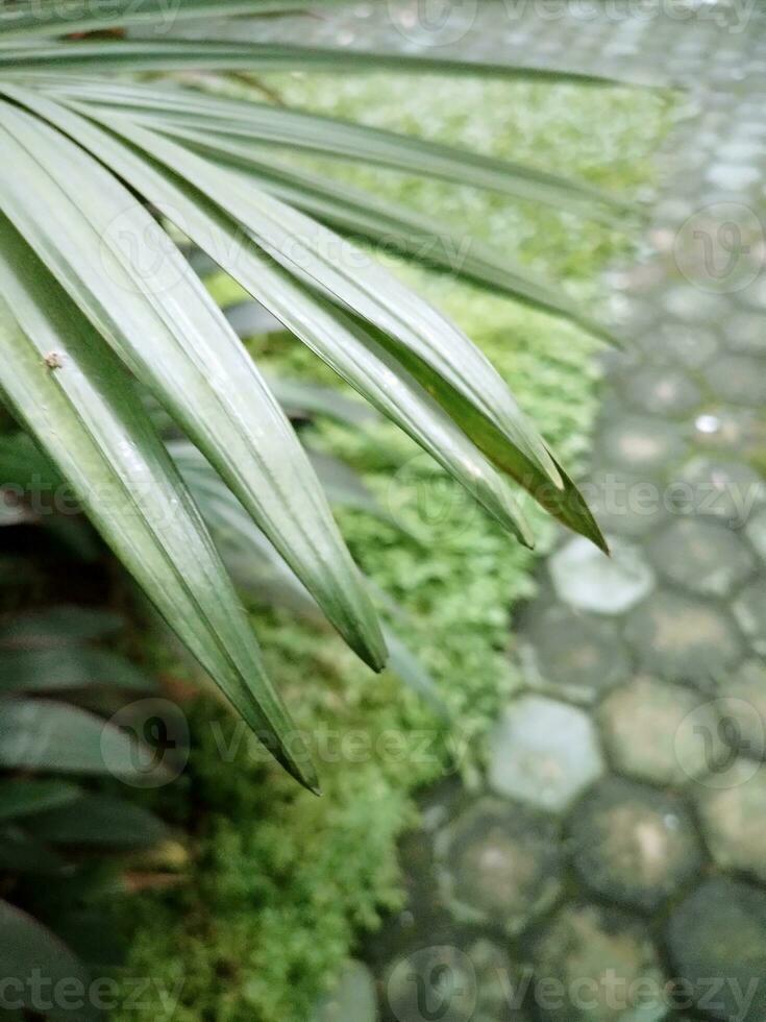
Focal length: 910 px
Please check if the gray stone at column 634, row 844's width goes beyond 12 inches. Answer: no
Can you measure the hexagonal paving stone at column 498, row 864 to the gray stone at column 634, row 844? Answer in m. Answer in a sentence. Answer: Measured in 3D, the distance from the hexagonal paving stone at column 498, row 864 to the gray stone at column 634, row 844 is 0.201 metres.
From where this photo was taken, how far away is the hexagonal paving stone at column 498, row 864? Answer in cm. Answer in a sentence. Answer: The depth of the hexagonal paving stone at column 498, row 864 is 133.0 centimetres.
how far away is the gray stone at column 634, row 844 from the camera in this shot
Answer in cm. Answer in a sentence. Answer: Looking through the camera, the gray stone at column 634, row 844 is about 132.8 centimetres away.
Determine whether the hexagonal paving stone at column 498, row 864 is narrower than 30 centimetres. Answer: yes
